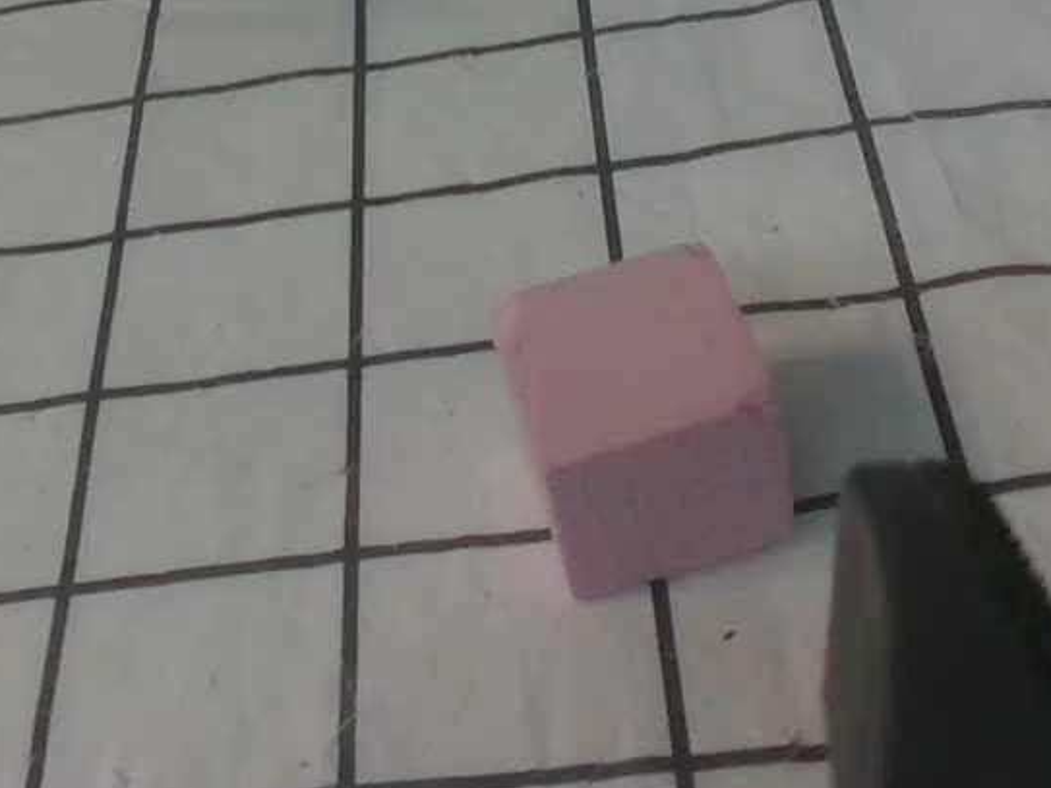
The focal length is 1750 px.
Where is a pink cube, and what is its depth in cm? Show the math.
Position in the image: (639, 382)
Opposite edges: (605, 268), (695, 568)
Apparent size = sqrt((695 - 605)^2 + (568 - 268)^2) = 313 px
Physical size ≈ 4.8 cm
Depth = focal length * physical size / apparent size = 1750 * 4.8 / 313 = 26.8 cm
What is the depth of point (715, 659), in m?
0.260
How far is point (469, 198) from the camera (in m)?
0.336
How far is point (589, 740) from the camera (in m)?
0.255
